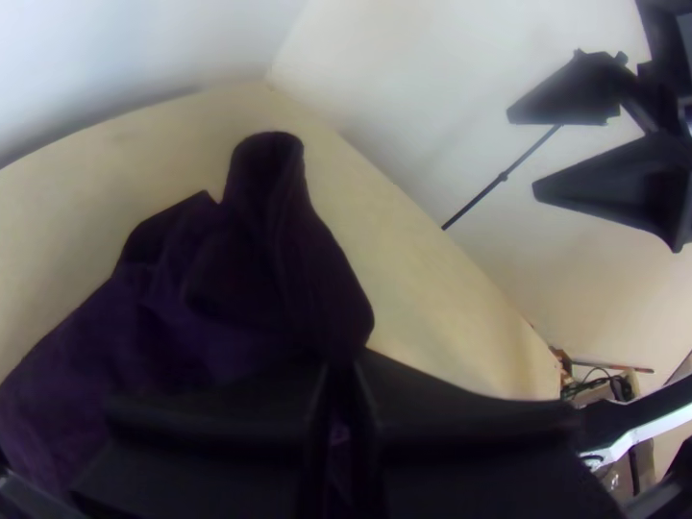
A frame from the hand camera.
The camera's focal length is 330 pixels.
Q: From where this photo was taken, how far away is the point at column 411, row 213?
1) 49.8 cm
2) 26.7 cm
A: 1)
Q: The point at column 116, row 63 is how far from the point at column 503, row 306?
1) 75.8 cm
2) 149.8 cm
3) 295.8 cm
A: 1)
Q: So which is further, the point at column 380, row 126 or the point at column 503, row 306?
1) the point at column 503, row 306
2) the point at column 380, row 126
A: 2)
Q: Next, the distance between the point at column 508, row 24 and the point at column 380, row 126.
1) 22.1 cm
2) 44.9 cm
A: 2)
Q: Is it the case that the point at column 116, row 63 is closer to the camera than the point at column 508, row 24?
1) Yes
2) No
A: 1)
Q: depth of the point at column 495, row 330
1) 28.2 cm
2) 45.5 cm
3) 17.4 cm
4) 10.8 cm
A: 2)
